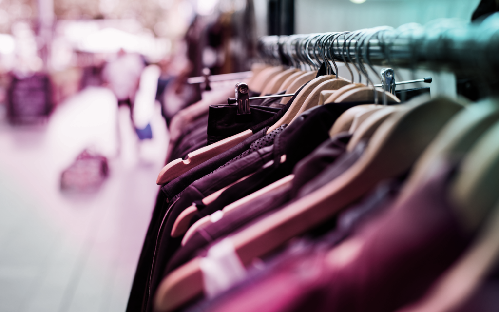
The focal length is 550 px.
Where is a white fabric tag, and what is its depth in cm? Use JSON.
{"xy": [221, 268], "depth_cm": 45.0}
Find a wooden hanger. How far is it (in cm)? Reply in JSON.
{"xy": [324, 199], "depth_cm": 45.5}
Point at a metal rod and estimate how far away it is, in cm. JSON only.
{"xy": [220, 77], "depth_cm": 128.7}
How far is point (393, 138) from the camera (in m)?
0.467
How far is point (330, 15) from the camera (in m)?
1.351
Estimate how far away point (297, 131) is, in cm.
55.0
